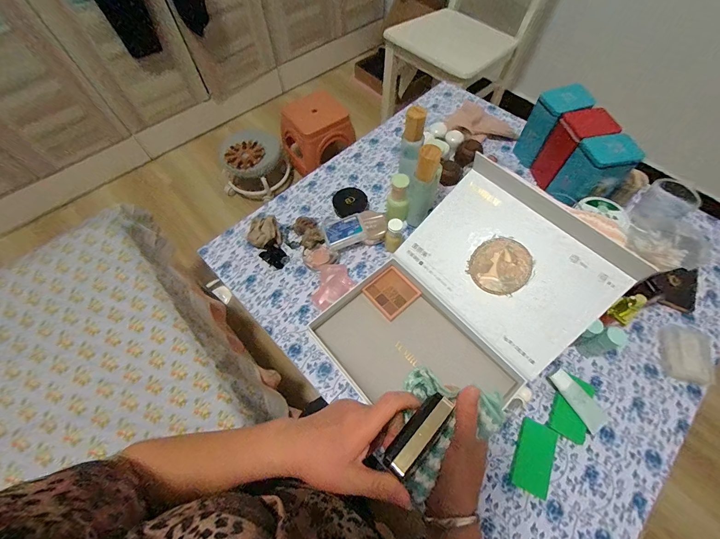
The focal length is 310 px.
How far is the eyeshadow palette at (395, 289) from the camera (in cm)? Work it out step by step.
Opposite edges: (376, 276), (406, 308)
True span ≈ 7.7 cm
Span in the image = √((406 − 376)² + (308 − 276)²) = 44 px
Depth = focal length × true span / span in the image = 310 × 7.7 / 44 = 54.2 cm
